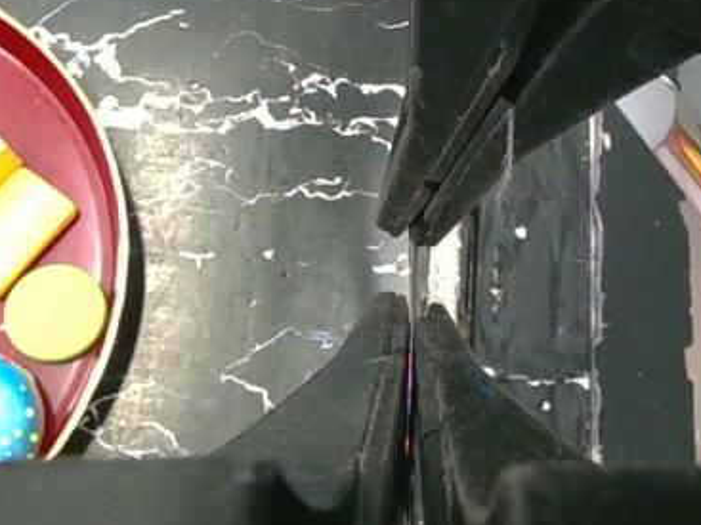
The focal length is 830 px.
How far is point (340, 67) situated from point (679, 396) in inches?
9.79

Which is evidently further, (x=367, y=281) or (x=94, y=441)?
(x=367, y=281)

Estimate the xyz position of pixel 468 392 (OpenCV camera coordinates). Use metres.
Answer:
(0.014, 0.015, 0.096)

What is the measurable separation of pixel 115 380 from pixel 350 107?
0.179 meters

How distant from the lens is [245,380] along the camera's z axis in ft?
1.325

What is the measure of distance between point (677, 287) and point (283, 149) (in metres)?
0.222

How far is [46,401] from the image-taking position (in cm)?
38.9

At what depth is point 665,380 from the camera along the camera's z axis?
0.421 meters

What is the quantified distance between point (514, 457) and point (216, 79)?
38.5 centimetres

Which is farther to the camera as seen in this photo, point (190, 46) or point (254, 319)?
point (190, 46)

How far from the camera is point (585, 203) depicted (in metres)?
0.439

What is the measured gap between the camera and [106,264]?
40.5 centimetres

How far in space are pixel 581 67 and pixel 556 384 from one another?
1.073 ft

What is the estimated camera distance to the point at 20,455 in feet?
1.176

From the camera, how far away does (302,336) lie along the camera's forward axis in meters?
0.410

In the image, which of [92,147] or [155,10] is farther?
[155,10]

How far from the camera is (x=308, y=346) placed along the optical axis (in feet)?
1.344

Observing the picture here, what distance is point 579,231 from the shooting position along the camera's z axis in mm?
436

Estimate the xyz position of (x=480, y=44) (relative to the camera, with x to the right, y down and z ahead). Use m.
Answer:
(0.018, -0.030, 0.109)

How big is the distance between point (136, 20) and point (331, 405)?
1.281ft

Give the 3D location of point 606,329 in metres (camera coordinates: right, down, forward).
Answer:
(0.134, 0.035, 0.424)
